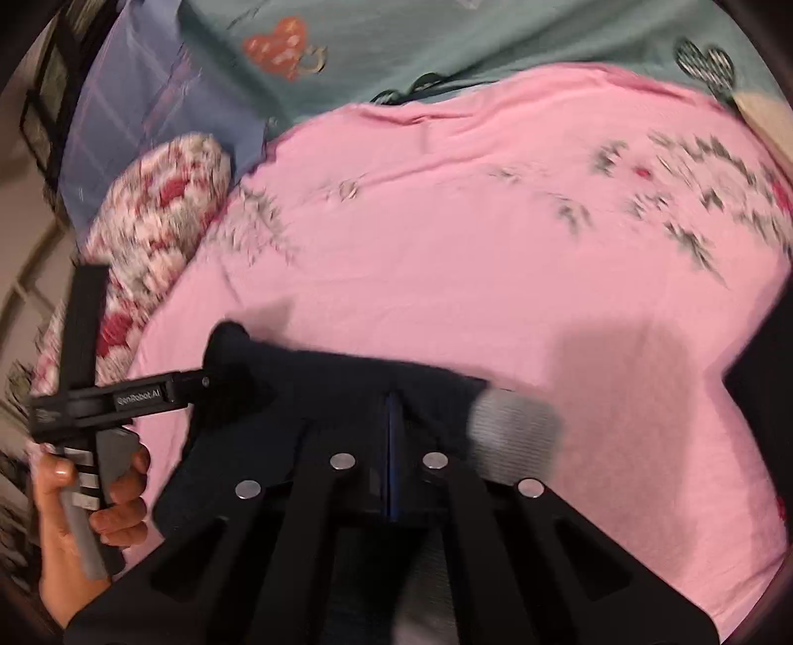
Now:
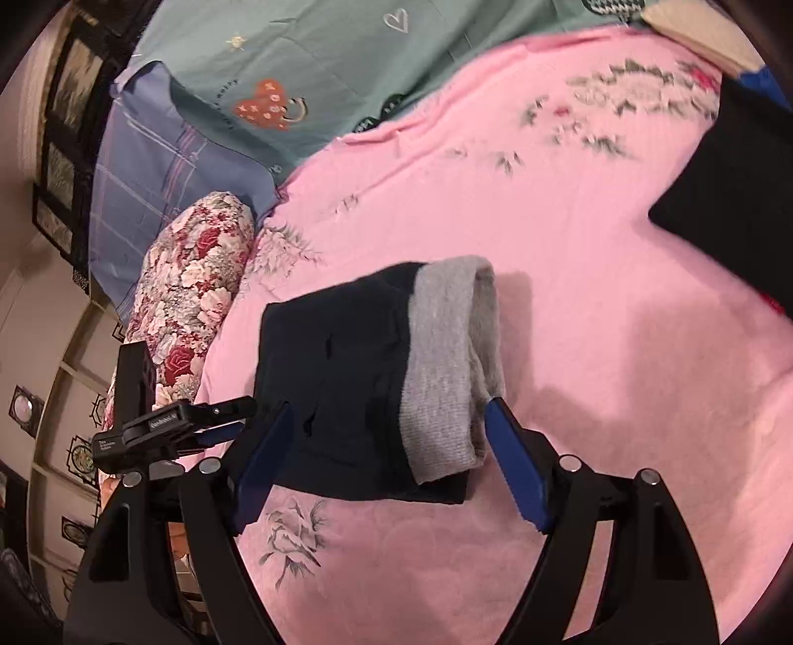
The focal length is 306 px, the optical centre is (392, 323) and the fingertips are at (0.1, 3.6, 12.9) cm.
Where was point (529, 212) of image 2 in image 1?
[595, 305]
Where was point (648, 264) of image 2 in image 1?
[707, 440]
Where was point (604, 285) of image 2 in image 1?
[662, 453]
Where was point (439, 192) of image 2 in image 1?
[474, 221]
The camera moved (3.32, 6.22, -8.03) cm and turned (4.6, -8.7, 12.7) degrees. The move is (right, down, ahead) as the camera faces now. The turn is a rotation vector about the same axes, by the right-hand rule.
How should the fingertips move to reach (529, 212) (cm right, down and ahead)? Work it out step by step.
Same point in image 1: (595, 305)
Lens distortion: too large to triangulate
Estimated depth ~ 21.9 cm
Right of the camera ~ 11.1 cm
Down from the camera ~ -9.0 cm
Offset = (right, down, depth) - fingertips = (11.1, -9.0, 21.9) - (0.1, 3.6, 12.9) = (11.0, -12.6, 9.0) cm
Between the fingers? no
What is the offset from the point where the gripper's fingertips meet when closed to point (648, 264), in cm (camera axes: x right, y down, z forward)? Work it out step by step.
Same point in image 1: (707, 440)
Lens distortion: too large to triangulate
Estimated depth ~ 13.4 cm
Right of the camera ~ 15.5 cm
Down from the camera ~ -3.5 cm
Offset = (right, down, depth) - fingertips = (15.5, -3.5, 13.4) - (0.1, 3.6, 12.9) = (15.4, -7.1, 0.5) cm
Between the fingers? no
